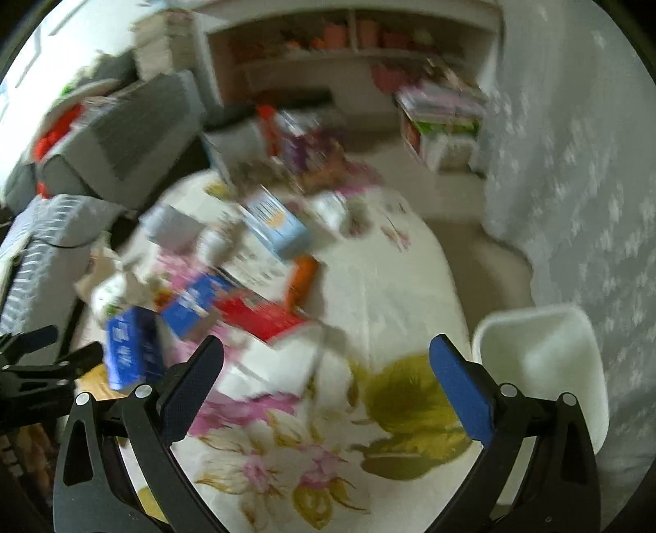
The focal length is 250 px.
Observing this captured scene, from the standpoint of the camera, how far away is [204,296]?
287 mm

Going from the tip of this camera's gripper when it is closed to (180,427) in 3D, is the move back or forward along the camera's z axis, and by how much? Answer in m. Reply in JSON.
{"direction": "back", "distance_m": 0.065}

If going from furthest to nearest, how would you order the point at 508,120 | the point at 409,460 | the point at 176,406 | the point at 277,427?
the point at 508,120
the point at 277,427
the point at 409,460
the point at 176,406

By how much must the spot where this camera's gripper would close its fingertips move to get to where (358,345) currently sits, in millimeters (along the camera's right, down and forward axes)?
(31, 45, 124)

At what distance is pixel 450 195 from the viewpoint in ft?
2.618

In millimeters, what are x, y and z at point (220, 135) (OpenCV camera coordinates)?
(-162, -199, 317)

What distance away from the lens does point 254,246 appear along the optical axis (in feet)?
1.162

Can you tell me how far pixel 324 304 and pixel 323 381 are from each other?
0.090m

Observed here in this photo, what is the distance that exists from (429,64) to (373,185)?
0.720m

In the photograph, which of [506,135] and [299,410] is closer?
[299,410]

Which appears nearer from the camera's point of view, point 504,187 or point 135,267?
point 135,267

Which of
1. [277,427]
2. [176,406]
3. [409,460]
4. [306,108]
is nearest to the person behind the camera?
[176,406]

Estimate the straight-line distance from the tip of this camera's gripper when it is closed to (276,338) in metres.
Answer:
0.098

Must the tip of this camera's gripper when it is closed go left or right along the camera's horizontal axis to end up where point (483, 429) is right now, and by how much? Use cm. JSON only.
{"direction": "right", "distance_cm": 4.9}

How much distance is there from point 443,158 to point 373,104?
509mm

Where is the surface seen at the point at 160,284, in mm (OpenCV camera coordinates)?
(-258, 26, 327)

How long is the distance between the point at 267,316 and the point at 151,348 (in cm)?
16.6

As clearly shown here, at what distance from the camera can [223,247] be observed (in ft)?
1.103

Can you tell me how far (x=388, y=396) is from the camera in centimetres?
21.7

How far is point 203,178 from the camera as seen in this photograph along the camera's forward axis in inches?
19.22

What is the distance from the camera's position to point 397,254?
0.323 m

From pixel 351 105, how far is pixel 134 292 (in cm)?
121.7

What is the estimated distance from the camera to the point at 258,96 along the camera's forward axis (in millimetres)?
891

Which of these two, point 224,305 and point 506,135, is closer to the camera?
point 224,305

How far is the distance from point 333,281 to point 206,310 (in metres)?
0.159

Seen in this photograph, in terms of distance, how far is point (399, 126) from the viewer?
1.137m

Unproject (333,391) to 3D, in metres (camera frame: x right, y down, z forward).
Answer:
(0.005, 0.121, 0.227)
